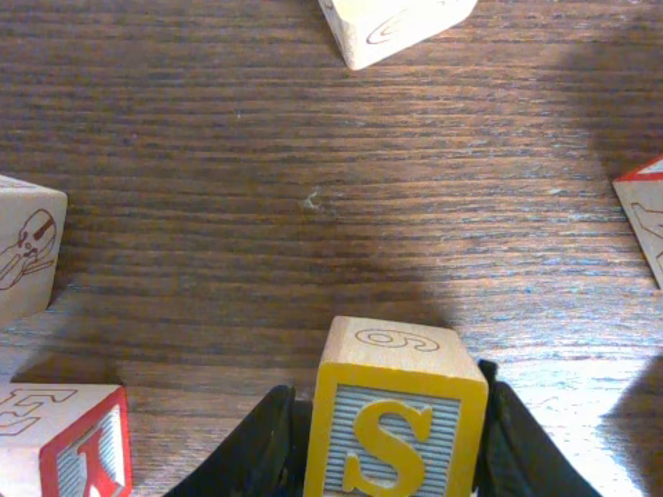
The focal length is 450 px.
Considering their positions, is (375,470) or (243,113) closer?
(375,470)

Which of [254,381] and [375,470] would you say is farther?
[254,381]

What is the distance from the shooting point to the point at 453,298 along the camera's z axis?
10.7 cm

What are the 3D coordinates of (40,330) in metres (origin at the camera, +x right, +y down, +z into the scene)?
(-0.072, 0.021, 0.116)

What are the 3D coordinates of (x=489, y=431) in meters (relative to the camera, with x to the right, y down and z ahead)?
(0.028, 0.032, 0.076)

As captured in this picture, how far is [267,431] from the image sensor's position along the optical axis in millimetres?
72

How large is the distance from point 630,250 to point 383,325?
6.2 cm

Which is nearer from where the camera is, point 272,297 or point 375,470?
point 375,470

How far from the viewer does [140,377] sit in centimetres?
11.6

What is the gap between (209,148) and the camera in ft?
0.353

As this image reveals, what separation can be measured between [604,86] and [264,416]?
0.101 metres

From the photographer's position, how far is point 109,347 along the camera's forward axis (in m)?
0.115

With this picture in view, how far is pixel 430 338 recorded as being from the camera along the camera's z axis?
9.6 cm

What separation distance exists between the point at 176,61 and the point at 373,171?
52mm

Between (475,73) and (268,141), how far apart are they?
0.050 metres

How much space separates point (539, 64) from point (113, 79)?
0.099 meters

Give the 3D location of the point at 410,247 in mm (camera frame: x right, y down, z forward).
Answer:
(19, 0, 106)

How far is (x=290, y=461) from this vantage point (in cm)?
7.9

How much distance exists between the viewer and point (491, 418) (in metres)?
0.076

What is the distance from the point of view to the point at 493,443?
0.239 ft

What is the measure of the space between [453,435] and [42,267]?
98mm
